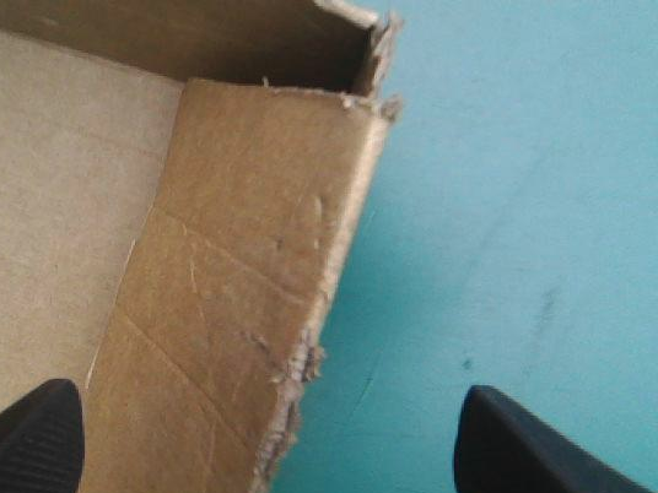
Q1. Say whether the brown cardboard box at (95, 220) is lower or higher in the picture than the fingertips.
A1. Higher

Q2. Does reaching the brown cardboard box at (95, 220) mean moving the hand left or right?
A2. Left

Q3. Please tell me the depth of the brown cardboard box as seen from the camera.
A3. 0.241 meters

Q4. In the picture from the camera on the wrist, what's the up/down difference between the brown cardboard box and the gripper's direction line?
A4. 0.005 meters up

